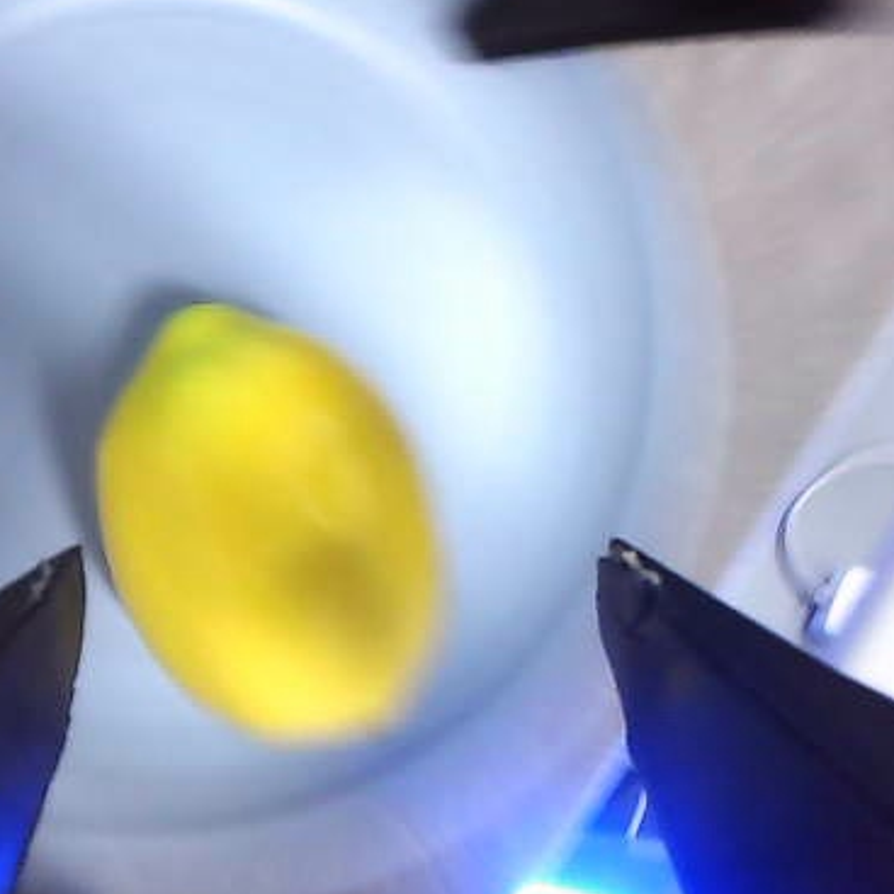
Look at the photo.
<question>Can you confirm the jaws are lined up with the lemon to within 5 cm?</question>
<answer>Yes</answer>
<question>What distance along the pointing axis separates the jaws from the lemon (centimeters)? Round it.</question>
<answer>7</answer>
